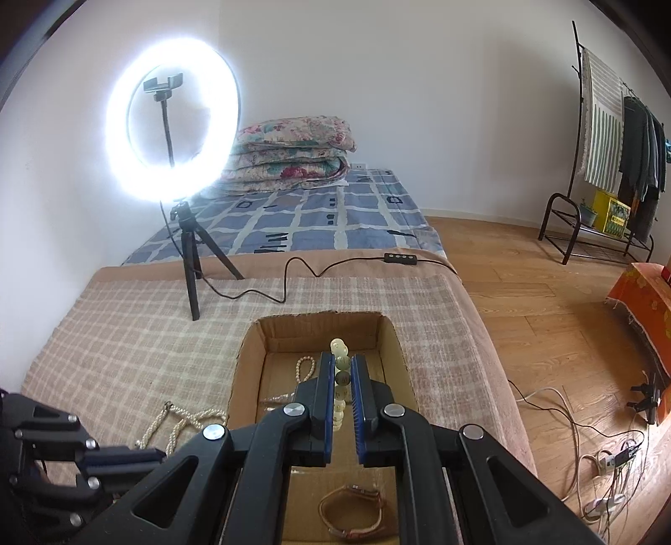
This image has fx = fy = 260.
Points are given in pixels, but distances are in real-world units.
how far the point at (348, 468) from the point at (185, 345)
12.1 inches

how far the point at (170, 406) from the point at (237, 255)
15.3 inches

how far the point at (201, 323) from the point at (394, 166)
56.6 inches

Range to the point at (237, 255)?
22.6 inches

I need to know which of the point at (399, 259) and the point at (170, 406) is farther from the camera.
The point at (399, 259)

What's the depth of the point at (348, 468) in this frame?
8.6 inches

